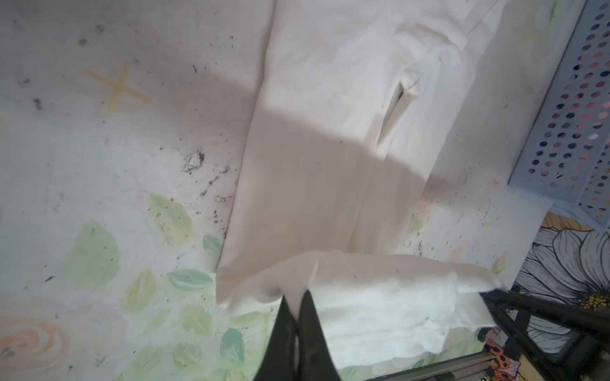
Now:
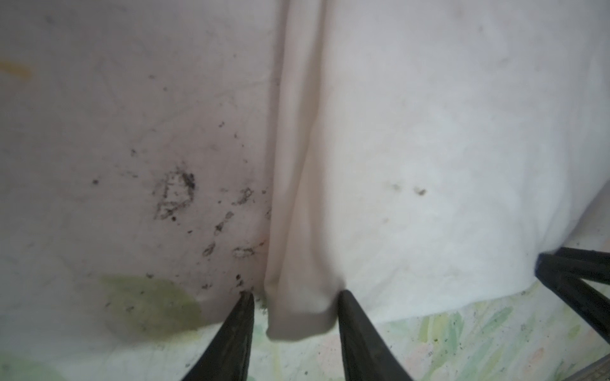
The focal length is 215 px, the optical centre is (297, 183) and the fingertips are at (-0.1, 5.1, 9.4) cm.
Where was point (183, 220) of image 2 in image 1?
[194, 175]
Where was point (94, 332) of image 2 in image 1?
[138, 223]
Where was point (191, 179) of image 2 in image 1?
[202, 156]
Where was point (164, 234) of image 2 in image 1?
[184, 180]
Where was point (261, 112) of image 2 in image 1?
[240, 132]
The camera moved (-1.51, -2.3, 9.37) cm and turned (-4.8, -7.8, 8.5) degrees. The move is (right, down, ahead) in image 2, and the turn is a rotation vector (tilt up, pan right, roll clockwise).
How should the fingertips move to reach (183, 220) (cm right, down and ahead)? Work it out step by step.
Same point in image 1: (194, 175)
Lens distortion: small
With the camera's turn undone = (194, 175) rotated by (4.8, 7.8, -8.5) degrees = (226, 170)
Shift in y = 170 - 220 = -50 px
Pixels from centre = 170 - 183 = -13 px
Depth = (focal length × move down - pixels from centre × move ahead) / shift = (215 × (-2.3) - (-13) × 9.37) / (-50) = (-494.5 - (-121.81)) / (-50) = -372.69 / (-50) = 7.5 cm
Right of the camera = (x - centre x) × depth / focal length = (183 - 297) × 7.5 / 215 = -4.0 cm
Down from the camera = (y - centre y) × depth / focal length = (220 - 183) × 7.5 / 215 = 1.3 cm
From the fingertips = (right, down, depth) - fingertips = (-4.0, 1.3, 7.5) - (-0.1, 5.1, 9.4) = (-3.9, -3.8, -1.9) cm
Would the fingertips close on that exact spot? no
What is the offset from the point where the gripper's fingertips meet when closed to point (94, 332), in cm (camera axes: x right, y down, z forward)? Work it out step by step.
Same point in image 1: (138, 223)
Lens distortion: small
With the camera's turn undone = (138, 223) rotated by (4.8, 7.8, -8.5) degrees = (187, 221)
Shift in y = 221 - 332 = -111 px
Pixels from centre = 221 - 183 = 38 px
Depth = (focal length × move down - pixels from centre × move ahead) / shift = (215 × (-2.3) - 38 × 9.37) / (-111) = (-494.5 - 356.06) / (-111) = -850.56 / (-111) = 7.7 cm
Right of the camera ≈ -7.3 cm
Down from the camera ≈ 5.0 cm
From the fingertips = (right, down, depth) - fingertips = (-7.3, 5.0, 7.7) - (-0.1, 5.1, 9.4) = (-7.2, -0.1, -1.7) cm
Would the fingertips close on that exact spot? no
